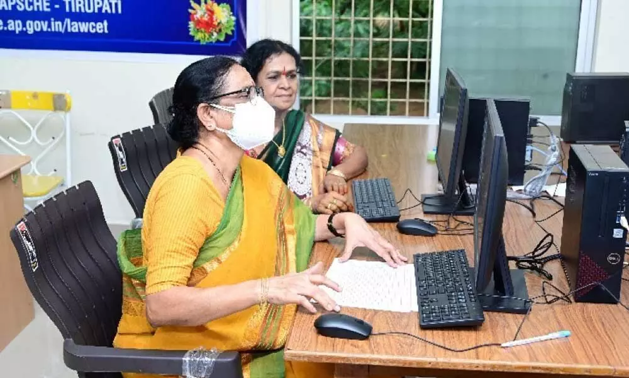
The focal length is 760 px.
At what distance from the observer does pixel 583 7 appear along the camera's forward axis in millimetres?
3762

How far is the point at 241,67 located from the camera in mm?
1798

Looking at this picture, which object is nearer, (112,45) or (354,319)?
(354,319)

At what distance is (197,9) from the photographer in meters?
3.83

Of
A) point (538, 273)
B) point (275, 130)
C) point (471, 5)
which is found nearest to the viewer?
point (538, 273)

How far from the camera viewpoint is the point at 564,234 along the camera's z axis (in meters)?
1.83

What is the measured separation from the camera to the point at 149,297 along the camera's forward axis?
157 cm

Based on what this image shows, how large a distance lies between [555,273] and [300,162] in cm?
113

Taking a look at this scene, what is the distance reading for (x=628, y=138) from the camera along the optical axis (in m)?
2.36

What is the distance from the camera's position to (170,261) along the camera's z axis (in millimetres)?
1562

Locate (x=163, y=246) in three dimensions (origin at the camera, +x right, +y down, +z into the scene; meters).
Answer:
(-0.31, 0.12, 1.57)

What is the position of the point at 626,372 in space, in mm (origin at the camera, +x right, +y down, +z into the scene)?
(571, 334, 1398)

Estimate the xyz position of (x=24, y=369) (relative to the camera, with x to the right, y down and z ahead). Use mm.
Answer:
(-1045, 649, 2754)

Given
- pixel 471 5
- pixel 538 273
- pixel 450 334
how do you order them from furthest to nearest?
pixel 471 5 > pixel 538 273 > pixel 450 334

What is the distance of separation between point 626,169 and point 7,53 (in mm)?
3364

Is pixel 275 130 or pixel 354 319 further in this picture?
pixel 275 130

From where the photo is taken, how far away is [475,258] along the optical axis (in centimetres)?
169

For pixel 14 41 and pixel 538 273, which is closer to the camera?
pixel 538 273

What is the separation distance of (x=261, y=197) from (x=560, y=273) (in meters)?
0.75

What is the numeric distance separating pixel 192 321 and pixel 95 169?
2686mm

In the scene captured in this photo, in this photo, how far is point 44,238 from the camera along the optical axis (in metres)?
1.62

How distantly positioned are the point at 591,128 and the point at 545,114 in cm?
76

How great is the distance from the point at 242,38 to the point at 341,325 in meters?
2.59
